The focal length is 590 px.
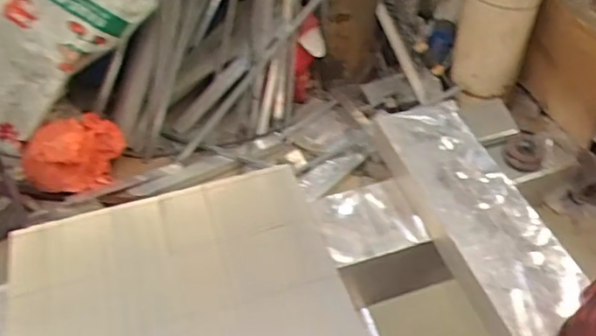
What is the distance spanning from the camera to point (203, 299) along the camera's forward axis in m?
0.534

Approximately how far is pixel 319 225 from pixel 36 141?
1.130m

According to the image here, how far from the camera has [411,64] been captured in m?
1.844

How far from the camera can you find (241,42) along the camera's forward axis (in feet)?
5.708

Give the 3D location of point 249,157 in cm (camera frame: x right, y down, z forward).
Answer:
(-14.3, -3.0, 173.7)

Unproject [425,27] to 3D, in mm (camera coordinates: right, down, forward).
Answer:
(415, -458, 1926)

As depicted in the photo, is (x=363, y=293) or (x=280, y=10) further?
(x=280, y=10)

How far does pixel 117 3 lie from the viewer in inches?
58.80

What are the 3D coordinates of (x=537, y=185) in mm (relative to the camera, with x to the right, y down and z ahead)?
(627, 45, 1542)

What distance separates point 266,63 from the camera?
1798mm

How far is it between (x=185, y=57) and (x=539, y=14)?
1.068 m

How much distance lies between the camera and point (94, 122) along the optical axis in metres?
1.663

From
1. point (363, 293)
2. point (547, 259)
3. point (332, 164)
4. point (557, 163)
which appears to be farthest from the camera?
point (332, 164)

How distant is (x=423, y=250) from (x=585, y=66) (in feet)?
4.678

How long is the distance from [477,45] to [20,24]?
4.048ft

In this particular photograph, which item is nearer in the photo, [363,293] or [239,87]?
[363,293]

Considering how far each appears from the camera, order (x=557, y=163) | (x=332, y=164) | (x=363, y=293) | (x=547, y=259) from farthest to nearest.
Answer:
(x=332, y=164), (x=557, y=163), (x=363, y=293), (x=547, y=259)

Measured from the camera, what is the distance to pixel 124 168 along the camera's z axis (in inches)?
67.94

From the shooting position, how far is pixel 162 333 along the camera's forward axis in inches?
20.21

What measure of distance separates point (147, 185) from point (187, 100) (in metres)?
0.327

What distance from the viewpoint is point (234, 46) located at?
1.750m

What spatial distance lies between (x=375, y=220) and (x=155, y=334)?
0.275 meters

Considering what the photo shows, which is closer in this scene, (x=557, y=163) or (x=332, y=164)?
(x=557, y=163)
